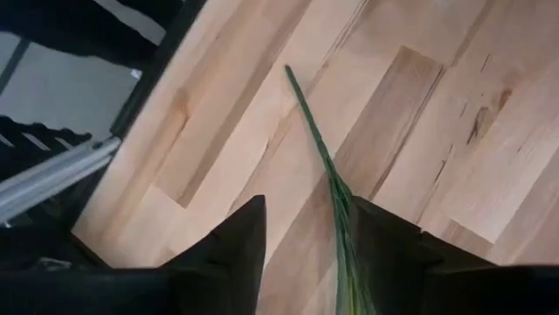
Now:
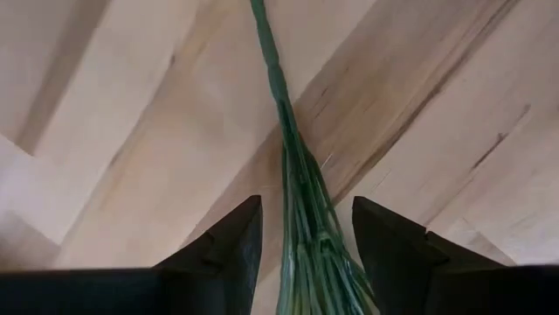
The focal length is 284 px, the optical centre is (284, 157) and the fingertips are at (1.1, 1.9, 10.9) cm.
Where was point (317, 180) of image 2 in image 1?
[346, 197]
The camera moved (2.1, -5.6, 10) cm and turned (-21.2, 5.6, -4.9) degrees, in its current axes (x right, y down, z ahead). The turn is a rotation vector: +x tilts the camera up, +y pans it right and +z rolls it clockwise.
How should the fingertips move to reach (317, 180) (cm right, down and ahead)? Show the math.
In image 1: (346, 197)
Lens distortion: small
Corrected for the turn = (346, 197) rotated by (21.2, -5.6, 4.9) degrees = (319, 95)
Disparity in y = 95 − 180 = -85 px
Pixels from centre = 95 − 157 = -62 px
Depth = (focal length × move down − pixels from centre × move ahead) ÷ disparity = (284 × (-5.6) − (-62) × 10) ÷ (-85) = (-1590.4 − (-620)) ÷ (-85) = -970.4 ÷ (-85) = 11.4 cm
Right of the camera = (x − centre x) × depth ÷ focal length = (317 − 284) × 11.4 ÷ 284 = 1.3 cm
Down from the camera = (y − centre y) × depth ÷ focal length = (180 − 157) × 11.4 ÷ 284 = 0.9 cm
From the fingertips = (right, down, depth) − fingertips = (1.3, 0.9, 11.4) − (1.1, 1.9, 10.9) = (0.2, -1.0, 0.5) cm
Between the fingers? maybe
